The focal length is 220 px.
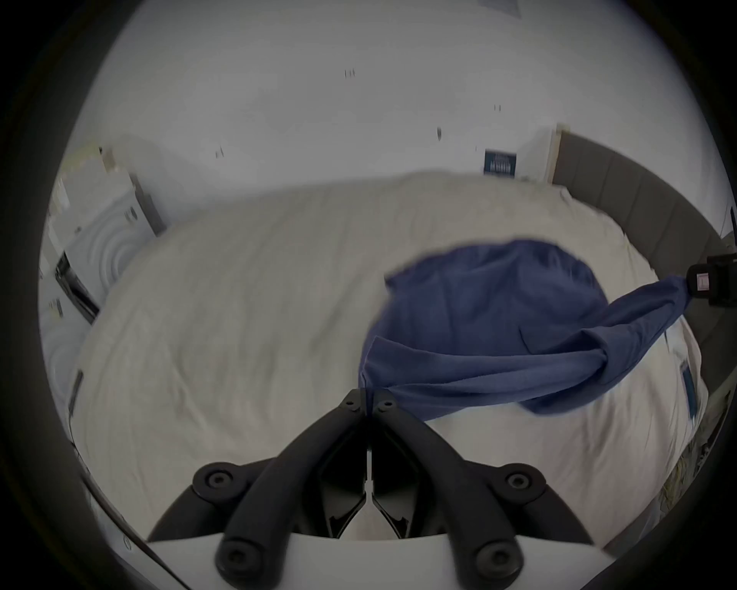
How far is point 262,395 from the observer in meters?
0.229

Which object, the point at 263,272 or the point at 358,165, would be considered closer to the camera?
the point at 263,272

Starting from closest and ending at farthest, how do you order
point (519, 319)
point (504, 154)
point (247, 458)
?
point (247, 458)
point (519, 319)
point (504, 154)

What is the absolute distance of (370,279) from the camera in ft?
1.152

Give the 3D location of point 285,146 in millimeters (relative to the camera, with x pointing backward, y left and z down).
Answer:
(-735, 352, -628)

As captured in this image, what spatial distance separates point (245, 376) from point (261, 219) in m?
0.510

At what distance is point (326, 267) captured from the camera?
384 mm

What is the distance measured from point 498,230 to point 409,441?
0.502m

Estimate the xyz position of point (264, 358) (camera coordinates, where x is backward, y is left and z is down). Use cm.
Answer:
(-26.4, 14.1, 8.5)

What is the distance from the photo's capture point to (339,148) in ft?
2.492

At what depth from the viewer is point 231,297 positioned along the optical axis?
1.160 feet

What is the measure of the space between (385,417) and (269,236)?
0.532 metres

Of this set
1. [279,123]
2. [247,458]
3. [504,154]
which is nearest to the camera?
[247,458]

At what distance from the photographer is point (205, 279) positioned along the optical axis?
1.326 ft

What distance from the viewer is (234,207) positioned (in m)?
0.756

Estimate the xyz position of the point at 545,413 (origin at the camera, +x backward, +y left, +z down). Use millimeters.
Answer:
(-176, -209, 139)

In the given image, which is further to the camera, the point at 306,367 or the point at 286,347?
the point at 286,347

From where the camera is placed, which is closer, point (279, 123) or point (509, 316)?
point (509, 316)

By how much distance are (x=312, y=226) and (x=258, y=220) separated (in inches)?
8.98

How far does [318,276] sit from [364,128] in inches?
28.26

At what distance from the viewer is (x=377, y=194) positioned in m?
0.619

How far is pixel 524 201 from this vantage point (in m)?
0.543

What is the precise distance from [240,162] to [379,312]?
3.209 feet
